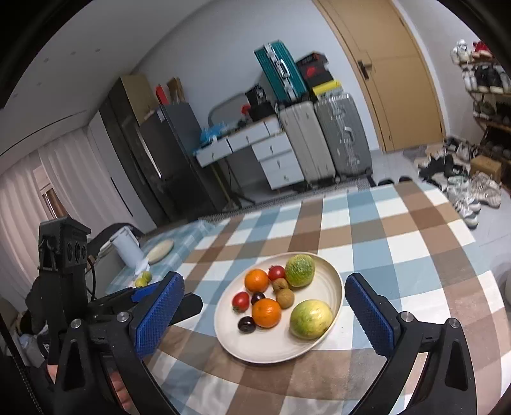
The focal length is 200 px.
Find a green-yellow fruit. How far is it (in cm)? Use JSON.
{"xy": [300, 267], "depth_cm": 27.4}
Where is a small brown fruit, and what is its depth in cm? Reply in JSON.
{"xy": [284, 296], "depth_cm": 26.0}
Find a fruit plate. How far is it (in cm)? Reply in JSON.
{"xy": [275, 345], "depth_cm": 22.0}
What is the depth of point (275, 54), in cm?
120.4
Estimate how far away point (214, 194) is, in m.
2.202
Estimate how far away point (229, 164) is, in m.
2.340
